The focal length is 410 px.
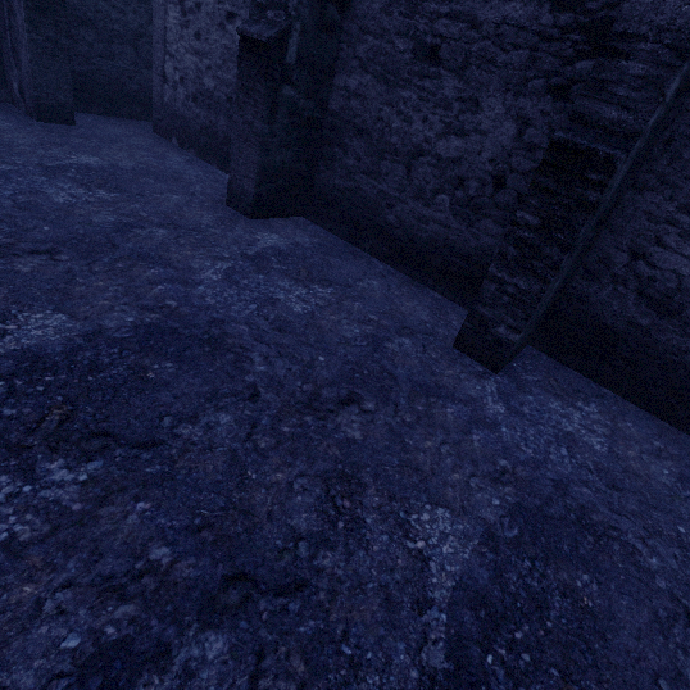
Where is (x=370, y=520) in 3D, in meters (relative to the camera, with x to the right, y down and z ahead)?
(0.16, 1.11, 2.56)

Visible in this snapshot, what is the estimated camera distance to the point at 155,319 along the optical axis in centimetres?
371

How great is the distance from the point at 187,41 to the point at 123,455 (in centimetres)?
830

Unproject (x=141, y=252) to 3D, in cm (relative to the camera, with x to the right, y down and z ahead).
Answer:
(-224, -102, 467)

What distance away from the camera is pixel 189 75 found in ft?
26.3

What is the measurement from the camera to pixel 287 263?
545 cm

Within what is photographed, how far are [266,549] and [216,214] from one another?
17.1ft

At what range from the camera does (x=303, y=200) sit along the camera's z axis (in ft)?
23.2

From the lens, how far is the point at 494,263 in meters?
4.16

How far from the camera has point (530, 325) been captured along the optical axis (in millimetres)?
4389

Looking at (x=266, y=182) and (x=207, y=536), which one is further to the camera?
(x=266, y=182)

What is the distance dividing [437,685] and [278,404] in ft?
6.55

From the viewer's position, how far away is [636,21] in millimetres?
3106

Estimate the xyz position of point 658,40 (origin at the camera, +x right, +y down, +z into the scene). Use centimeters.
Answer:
(237, -229, 306)

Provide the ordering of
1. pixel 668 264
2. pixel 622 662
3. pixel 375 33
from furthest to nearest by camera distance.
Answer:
pixel 375 33 > pixel 668 264 > pixel 622 662

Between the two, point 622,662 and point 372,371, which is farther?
point 372,371

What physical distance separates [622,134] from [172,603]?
14.8 feet

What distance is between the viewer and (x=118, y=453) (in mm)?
2521

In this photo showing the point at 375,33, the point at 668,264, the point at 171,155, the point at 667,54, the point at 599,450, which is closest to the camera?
the point at 667,54

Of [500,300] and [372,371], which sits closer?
[372,371]

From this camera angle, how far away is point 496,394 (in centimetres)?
415

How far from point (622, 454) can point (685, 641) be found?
1.75 m

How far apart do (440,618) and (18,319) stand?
3.62 metres
